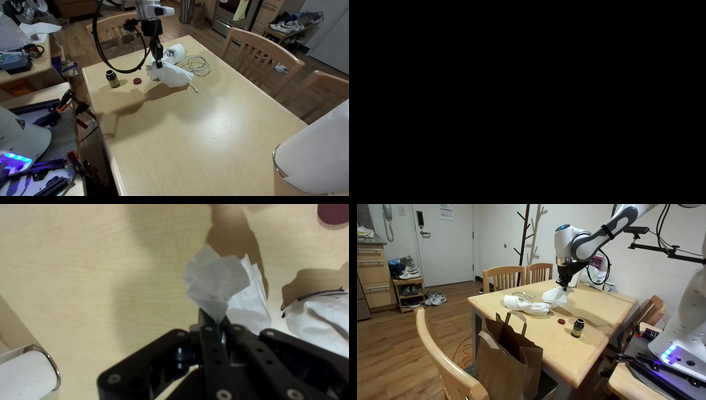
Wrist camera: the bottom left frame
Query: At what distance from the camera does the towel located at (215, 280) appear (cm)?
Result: 16.0 cm
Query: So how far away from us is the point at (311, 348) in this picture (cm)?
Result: 10.6 cm
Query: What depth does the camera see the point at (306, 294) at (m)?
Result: 0.265 m
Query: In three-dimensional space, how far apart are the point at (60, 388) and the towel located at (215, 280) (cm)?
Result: 63.1 cm
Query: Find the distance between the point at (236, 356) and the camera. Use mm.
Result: 121 mm
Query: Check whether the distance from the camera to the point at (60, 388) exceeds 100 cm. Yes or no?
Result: no
